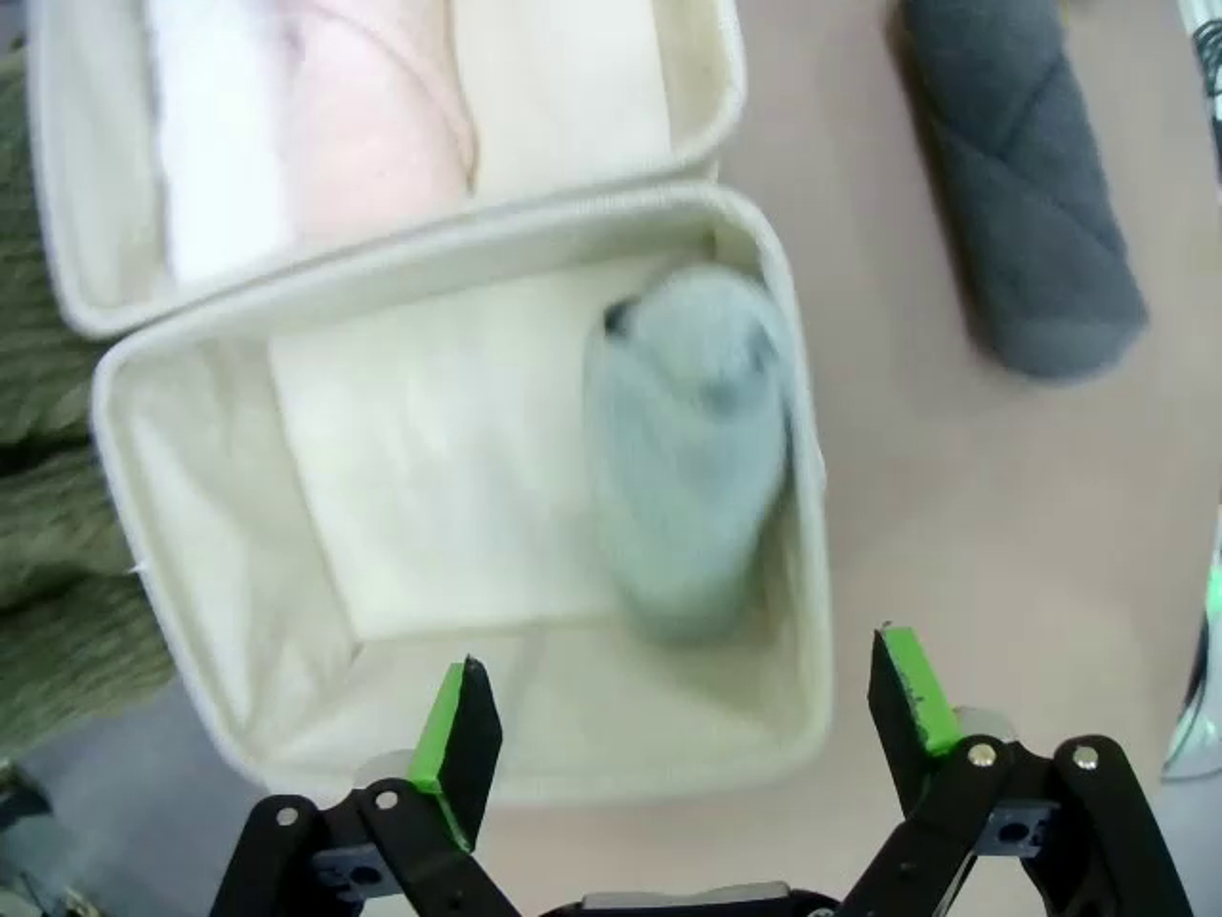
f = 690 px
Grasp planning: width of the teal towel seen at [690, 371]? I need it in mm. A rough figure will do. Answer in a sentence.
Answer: That'd be about 69 mm.
